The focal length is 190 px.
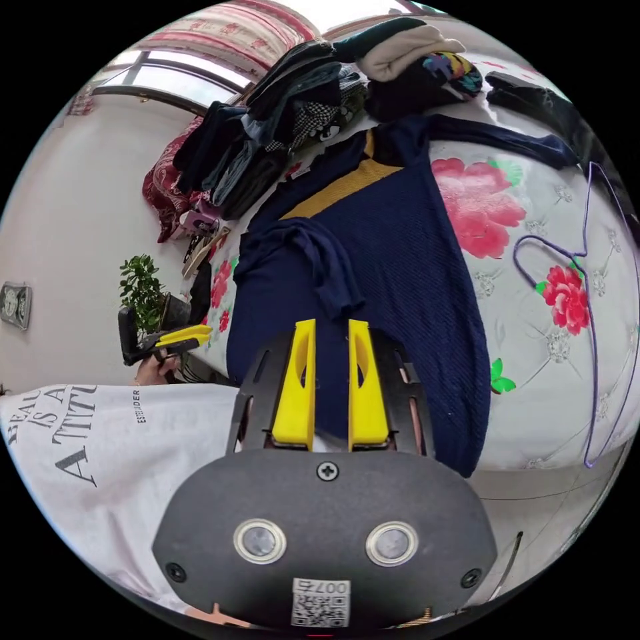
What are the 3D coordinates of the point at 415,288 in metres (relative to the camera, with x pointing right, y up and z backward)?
(0.125, 0.048, -0.220)

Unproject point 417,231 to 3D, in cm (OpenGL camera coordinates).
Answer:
(14.0, 13.3, -22.4)

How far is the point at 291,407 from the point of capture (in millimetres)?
69

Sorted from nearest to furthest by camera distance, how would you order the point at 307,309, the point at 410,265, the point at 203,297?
1. the point at 410,265
2. the point at 307,309
3. the point at 203,297

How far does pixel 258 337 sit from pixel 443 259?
14.89 inches

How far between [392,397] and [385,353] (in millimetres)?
25

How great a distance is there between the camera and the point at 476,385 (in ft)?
0.485

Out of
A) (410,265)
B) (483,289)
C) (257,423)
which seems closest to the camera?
(257,423)

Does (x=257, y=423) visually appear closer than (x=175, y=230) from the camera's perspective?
Yes

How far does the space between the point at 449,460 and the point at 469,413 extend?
0.068 m

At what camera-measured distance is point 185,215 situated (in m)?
0.885

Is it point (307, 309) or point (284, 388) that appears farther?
point (307, 309)

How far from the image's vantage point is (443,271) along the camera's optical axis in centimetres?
19.7

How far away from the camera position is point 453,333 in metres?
0.182

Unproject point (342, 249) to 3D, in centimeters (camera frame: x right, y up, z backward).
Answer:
(4.2, 13.3, -30.7)

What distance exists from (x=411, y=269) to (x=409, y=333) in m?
0.085

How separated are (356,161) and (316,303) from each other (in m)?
0.336

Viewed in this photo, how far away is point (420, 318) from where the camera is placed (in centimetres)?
21.0

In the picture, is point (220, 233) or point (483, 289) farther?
point (220, 233)

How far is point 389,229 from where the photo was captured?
0.255 m

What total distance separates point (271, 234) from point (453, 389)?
48.5 centimetres

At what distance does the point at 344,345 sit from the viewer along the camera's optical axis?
0.276m

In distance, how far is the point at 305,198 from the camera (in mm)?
414
